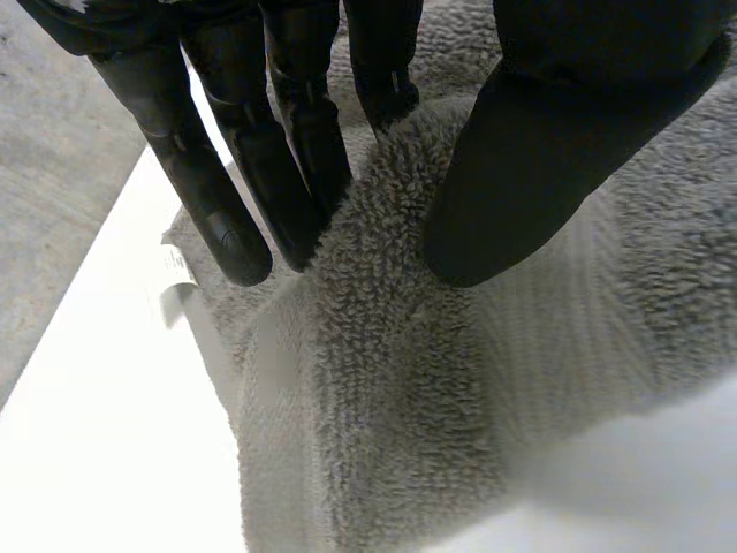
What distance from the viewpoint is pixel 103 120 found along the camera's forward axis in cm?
55.1

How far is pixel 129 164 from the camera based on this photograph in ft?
1.878

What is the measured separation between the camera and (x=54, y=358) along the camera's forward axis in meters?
0.445

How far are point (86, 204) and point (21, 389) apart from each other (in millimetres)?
217

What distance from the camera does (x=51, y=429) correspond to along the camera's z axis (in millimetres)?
386

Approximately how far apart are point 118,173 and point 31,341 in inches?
8.68

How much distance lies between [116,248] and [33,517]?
262 mm

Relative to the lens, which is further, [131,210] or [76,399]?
[131,210]

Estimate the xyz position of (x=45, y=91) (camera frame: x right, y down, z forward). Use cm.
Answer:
(-36.8, -21.4, 50.8)

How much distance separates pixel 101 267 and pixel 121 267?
0.045m

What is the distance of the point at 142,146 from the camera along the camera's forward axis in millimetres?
586

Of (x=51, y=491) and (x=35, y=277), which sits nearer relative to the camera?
(x=51, y=491)

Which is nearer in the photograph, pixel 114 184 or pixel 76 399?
pixel 76 399

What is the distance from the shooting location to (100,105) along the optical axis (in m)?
0.551

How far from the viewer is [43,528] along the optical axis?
32.7cm

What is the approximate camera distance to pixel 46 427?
1.286 ft

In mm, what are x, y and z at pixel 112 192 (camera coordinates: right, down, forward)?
(-318, -108, 555)

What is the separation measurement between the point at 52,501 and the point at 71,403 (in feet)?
0.267

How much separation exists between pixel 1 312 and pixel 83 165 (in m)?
0.188

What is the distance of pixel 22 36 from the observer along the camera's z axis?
1.625ft

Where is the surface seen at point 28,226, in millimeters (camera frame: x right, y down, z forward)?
(-372, -59, 487)
